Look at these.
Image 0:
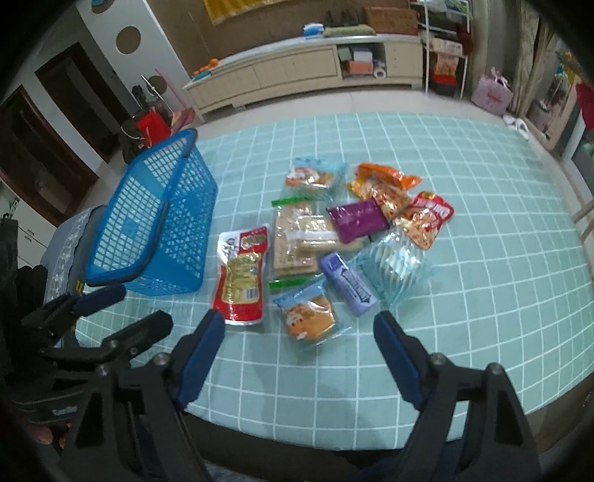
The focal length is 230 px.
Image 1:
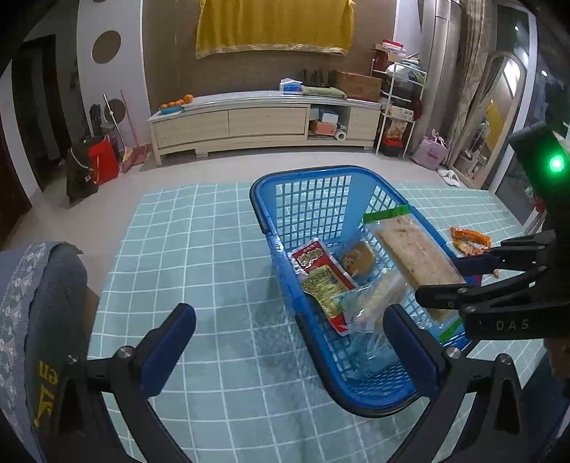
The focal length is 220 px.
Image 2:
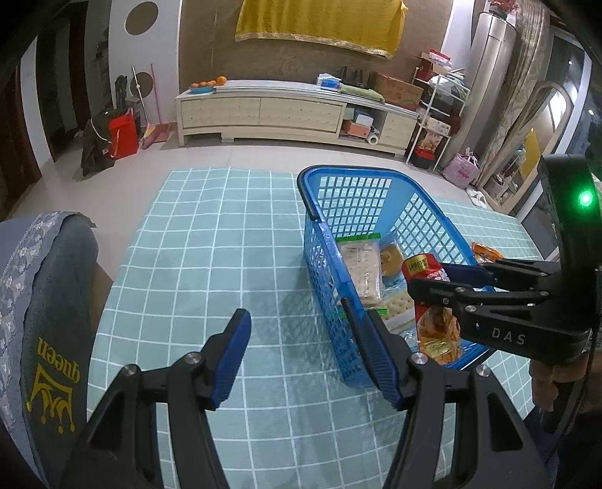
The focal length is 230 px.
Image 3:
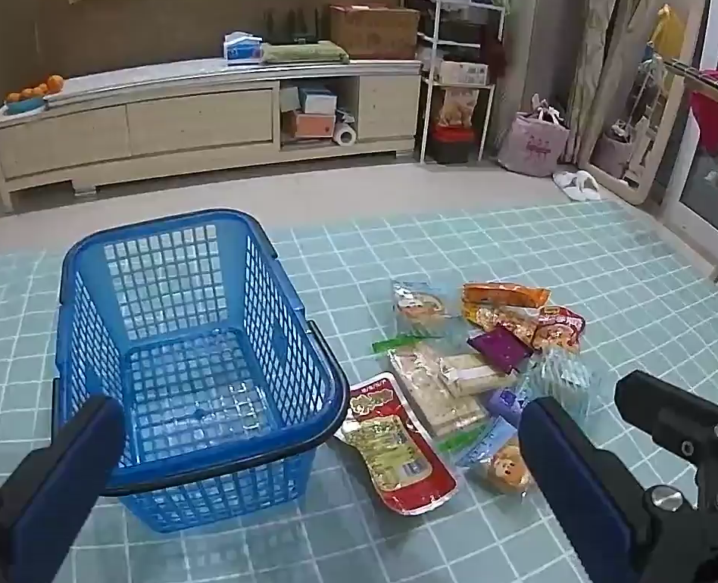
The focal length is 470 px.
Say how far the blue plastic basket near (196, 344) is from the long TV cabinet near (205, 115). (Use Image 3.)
1276 millimetres.
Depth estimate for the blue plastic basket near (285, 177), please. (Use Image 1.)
269 millimetres.
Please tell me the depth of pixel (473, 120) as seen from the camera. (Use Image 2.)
1228 millimetres.
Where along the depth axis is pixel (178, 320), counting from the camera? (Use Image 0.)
305 millimetres.
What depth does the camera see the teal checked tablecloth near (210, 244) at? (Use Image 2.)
339 millimetres.
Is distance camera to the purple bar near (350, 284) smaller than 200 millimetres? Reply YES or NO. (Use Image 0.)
NO.
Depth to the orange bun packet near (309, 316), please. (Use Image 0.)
241 millimetres.
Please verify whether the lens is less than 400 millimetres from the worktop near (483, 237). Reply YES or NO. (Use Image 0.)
YES.
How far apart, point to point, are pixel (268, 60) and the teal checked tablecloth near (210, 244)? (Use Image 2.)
1601 millimetres.
